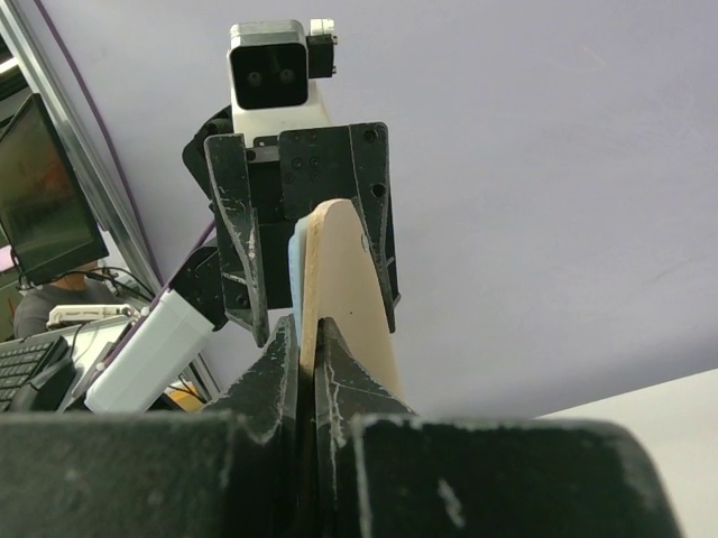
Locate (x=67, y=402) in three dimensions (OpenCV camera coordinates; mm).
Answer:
(-340, 157, 534)

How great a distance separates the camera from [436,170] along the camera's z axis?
0.68 meters

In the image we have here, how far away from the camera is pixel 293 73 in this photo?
0.875 feet

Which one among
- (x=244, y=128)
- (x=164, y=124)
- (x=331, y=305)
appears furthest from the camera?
(x=164, y=124)

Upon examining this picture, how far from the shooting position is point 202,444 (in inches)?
1.27

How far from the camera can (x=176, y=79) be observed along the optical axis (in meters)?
0.65

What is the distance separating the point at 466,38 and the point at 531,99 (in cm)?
11.4

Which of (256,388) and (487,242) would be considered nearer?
(256,388)

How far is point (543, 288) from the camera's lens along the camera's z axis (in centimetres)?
73.0

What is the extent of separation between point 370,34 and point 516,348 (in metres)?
0.50

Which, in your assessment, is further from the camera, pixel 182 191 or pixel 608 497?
pixel 182 191

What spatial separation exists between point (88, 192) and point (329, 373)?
71.2 cm

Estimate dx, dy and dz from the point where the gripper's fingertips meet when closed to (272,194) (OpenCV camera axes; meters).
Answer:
(-0.036, -0.061, 0.134)

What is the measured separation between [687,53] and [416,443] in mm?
758

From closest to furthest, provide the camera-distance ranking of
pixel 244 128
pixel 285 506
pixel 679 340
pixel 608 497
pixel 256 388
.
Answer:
pixel 608 497
pixel 285 506
pixel 256 388
pixel 244 128
pixel 679 340

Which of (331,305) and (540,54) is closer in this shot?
(331,305)

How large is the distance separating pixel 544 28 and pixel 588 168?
0.19 meters

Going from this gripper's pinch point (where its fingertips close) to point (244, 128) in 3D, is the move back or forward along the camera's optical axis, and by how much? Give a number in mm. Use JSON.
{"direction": "forward", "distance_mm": 129}

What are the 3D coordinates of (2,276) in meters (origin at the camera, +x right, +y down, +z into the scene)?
(-3.266, 0.067, 4.134)

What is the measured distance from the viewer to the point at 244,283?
0.26 m

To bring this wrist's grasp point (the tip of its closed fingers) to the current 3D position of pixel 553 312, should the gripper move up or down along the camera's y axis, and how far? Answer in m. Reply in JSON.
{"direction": "down", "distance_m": 0.047}

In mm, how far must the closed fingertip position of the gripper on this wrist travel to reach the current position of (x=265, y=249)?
134

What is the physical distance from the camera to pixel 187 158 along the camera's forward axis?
14.26 inches

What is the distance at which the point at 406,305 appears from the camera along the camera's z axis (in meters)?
0.75

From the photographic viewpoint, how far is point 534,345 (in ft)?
2.49

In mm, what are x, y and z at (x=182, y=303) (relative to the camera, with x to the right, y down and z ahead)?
(-145, 28, 384)

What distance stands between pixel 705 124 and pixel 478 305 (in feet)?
1.19
